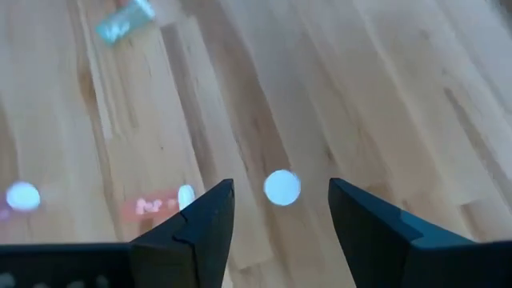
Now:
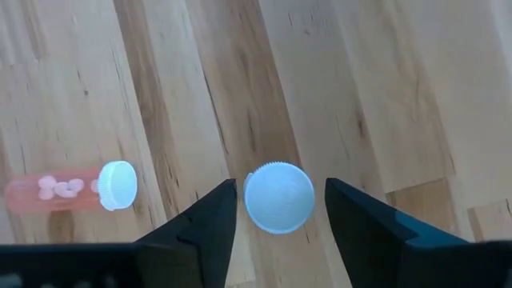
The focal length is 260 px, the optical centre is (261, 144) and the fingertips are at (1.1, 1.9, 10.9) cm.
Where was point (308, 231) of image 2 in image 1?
[304, 219]
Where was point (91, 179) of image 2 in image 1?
[166, 199]
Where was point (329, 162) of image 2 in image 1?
[313, 176]
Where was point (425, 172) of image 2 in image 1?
[373, 178]
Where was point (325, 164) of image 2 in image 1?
[311, 177]
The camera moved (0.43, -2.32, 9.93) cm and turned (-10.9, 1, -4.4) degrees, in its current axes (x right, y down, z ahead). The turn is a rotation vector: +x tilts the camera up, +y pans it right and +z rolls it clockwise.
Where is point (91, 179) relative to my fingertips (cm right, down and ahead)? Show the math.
In image 1: (166, 199)
Lens distortion: small
Corrected for the turn = (166, 199) rotated by (10.9, -1, 4.4) degrees = (161, 142)
Parallax in x = 161 - 91 = 70 px
Pixels from centre = 161 - 261 = -100 px
Depth = (focal length * move right - pixels from centre * move ahead) / parallax = (260 * 0.43 - (-100) * 9.93) / 70 = (111.8 - (-993)) / 70 = 1104.8 / 70 = 15.8 cm
Right of the camera ≈ -10.5 cm
Down from the camera ≈ 2.2 cm
From the fingertips = (right, down, depth) - fingertips = (-10.5, 2.2, 15.8) - (1.1, 1.9, 10.9) = (-11.6, 0.3, 4.9) cm
If I closed now, would that point be between the fingertips? no
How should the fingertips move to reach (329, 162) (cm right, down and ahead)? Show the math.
In image 1: (313, 176)
Lens distortion: small
Corrected for the turn = (313, 176) rotated by (10.9, -1, 4.4) degrees = (307, 130)
Parallax in y = 130 - 162 = -32 px
Pixels from centre = 130 - 144 = -14 px
Depth = (focal length * move down - pixels from centre * move ahead) / parallax = (260 * (-2.32) - (-14) * 9.93) / (-32) = (-603.2 - (-139.02)) / (-32) = -464.18 / (-32) = 14.5 cm
Right of the camera = (x - centre x) * depth / focal length = (329 - 261) * 14.5 / 260 = 3.8 cm
Down from the camera = (y - centre y) * depth / focal length = (162 - 144) * 14.5 / 260 = 1.0 cm
From the fingertips = (right, down, depth) - fingertips = (3.8, 1.0, 14.5) - (1.1, 1.9, 10.9) = (2.7, -0.9, 3.6) cm
If I closed now, would that point be between the fingertips? no
